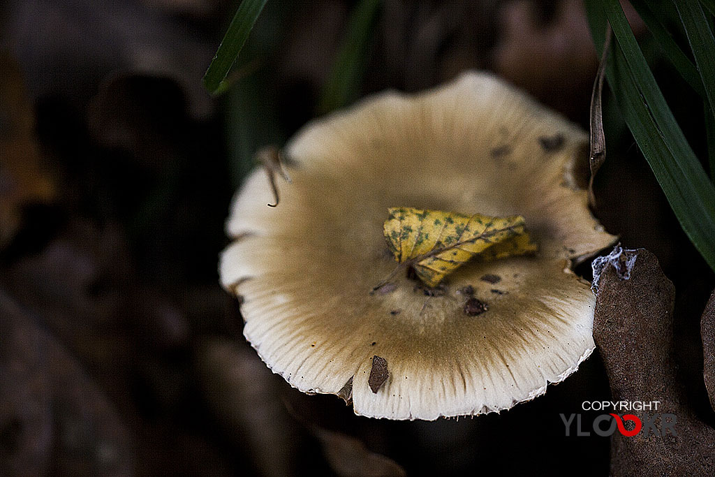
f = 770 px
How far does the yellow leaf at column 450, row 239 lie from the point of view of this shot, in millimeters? 150 mm
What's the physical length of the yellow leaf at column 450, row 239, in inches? 1.1 in
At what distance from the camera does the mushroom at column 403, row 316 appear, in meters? 0.149 m
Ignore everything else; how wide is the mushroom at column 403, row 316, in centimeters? 7.5 cm
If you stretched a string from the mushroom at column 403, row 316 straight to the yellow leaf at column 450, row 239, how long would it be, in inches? 0.7 in
